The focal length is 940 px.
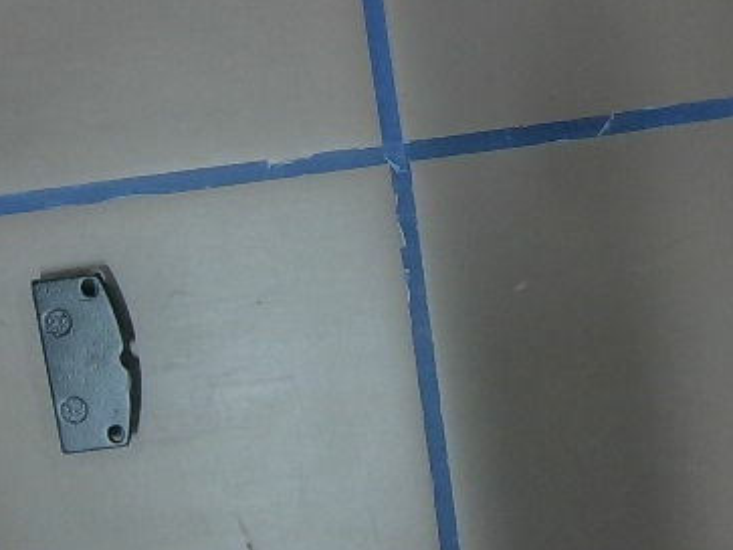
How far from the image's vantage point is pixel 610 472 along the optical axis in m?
0.48

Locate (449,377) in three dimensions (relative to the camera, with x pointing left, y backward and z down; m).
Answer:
(-0.042, -0.474, 0.052)

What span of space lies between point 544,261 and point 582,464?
0.11 metres

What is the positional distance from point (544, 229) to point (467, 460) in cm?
12.4

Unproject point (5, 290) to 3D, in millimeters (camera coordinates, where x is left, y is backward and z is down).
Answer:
(180, -481, 7)

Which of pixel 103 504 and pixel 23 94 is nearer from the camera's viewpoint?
pixel 23 94

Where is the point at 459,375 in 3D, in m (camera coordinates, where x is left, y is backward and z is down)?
(-0.047, -0.473, 0.051)

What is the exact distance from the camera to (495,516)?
1.588ft

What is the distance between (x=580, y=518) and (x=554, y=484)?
2.3cm

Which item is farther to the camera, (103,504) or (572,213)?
(103,504)

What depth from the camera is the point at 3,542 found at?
50.3 centimetres

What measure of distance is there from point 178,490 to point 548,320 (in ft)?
0.69

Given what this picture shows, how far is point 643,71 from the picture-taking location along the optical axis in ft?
1.45

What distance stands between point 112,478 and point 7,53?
0.716ft

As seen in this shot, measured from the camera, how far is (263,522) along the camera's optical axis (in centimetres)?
49.2

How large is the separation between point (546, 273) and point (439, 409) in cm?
8.8

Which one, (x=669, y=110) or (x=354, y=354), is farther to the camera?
(x=354, y=354)

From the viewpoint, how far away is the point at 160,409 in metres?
0.49

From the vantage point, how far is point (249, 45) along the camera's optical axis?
1.488 ft

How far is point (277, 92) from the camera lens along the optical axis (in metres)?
0.46

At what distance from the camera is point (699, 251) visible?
0.46m
